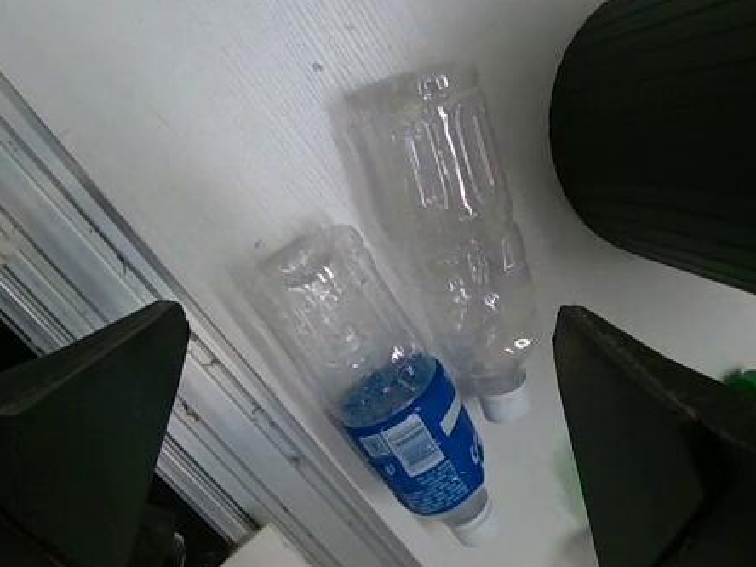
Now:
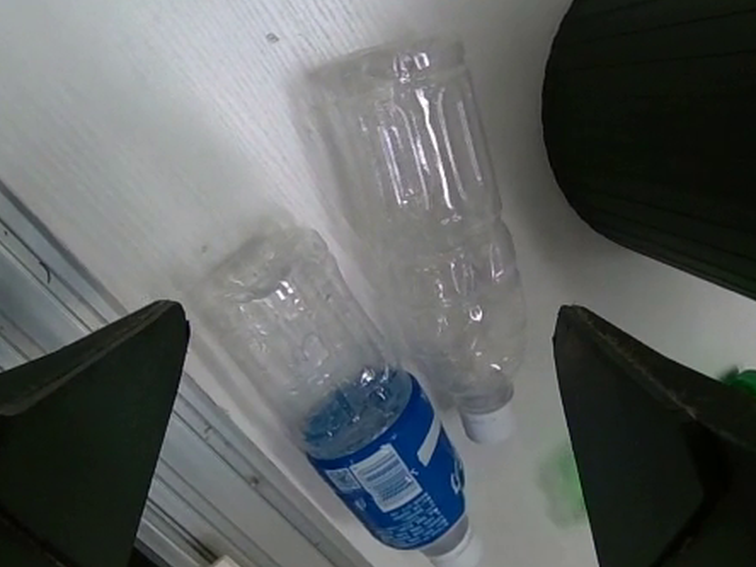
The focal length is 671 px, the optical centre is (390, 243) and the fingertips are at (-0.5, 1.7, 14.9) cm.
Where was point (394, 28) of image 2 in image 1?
[418, 56]
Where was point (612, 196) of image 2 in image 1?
[610, 200]
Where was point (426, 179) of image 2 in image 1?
[446, 183]
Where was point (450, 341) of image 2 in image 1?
[469, 326]
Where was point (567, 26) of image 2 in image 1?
[570, 55]
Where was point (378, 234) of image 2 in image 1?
[405, 231]
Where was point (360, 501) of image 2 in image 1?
[389, 467]
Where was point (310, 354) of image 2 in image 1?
[347, 340]
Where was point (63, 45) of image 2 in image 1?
[148, 72]
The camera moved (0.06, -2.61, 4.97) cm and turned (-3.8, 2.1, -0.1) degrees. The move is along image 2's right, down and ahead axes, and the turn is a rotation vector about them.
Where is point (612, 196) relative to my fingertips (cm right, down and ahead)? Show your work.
In image 1: (610, 200)
Lens distortion: small
Without the rotation = (610, 200) rotated by (3.8, -2.1, 0.1) degrees = (584, 156)
Disparity in y = 156 − 196 = -40 px
Pixels from centre = 156 − 243 = -87 px
Depth = (focal length × move down − pixels from centre × move ahead) ÷ disparity = (671 × (-2.61) − (-87) × 4.97) ÷ (-40) = (-1751.31 − (-432.39)) ÷ (-40) = -1318.92 ÷ (-40) = 33.0 cm
Right of the camera = (x − centre x) × depth ÷ focal length = (612 − 390) × 33.0 ÷ 671 = 10.9 cm
Down from the camera = (y − centre y) × depth ÷ focal length = (196 − 243) × 33.0 ÷ 671 = -2.3 cm
From the fingertips = (right, down, depth) − fingertips = (10.9, -2.3, 33.0) − (-0.5, 1.7, 14.9) = (11.4, -4.0, 18.1) cm
Would the fingertips close on that exact spot? no
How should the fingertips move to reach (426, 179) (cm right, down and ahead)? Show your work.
In image 1: (446, 183)
Lens distortion: small
Without the rotation = (446, 183) rotated by (3.8, -2.1, 0.1) degrees = (422, 138)
Disparity in y = 138 − 179 = -41 px
Pixels from centre = 138 − 243 = -105 px
Depth = (focal length × move down − pixels from centre × move ahead) ÷ disparity = (671 × (-2.61) − (-105) × 4.97) ÷ (-41) = (-1751.31 − (-521.85)) ÷ (-41) = -1229.46 ÷ (-41) = 30.0 cm
Right of the camera = (x − centre x) × depth ÷ focal length = (426 − 390) × 30.0 ÷ 671 = 1.6 cm
Down from the camera = (y − centre y) × depth ÷ focal length = (179 − 243) × 30.0 ÷ 671 = -2.9 cm
From the fingertips = (right, down, depth) − fingertips = (1.6, -2.9, 30.0) − (-0.5, 1.7, 14.9) = (2.1, -4.6, 15.1) cm
Would the fingertips close on that exact spot? no
